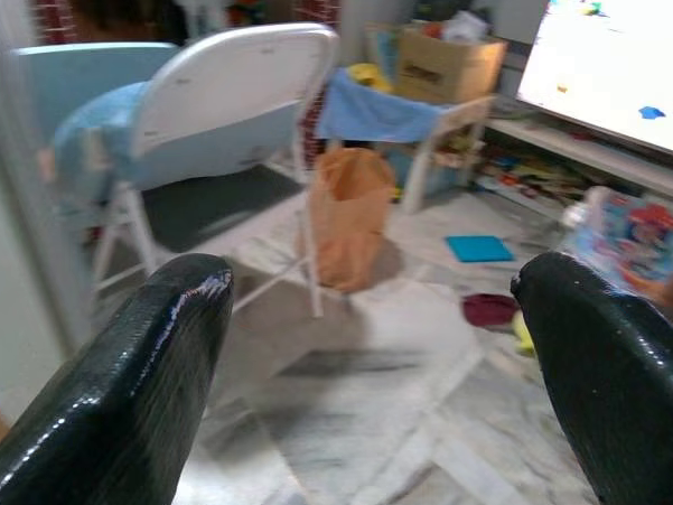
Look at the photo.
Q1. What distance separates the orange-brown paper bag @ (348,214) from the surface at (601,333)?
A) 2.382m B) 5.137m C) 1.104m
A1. C

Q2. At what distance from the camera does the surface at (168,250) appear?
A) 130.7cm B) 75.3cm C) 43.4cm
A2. B

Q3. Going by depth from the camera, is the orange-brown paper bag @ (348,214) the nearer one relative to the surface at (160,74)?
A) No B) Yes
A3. A

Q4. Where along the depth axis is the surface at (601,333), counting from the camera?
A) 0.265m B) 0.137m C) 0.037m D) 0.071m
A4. D

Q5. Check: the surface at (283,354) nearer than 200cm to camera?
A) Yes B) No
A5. A

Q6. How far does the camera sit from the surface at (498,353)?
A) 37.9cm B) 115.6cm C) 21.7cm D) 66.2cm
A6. B

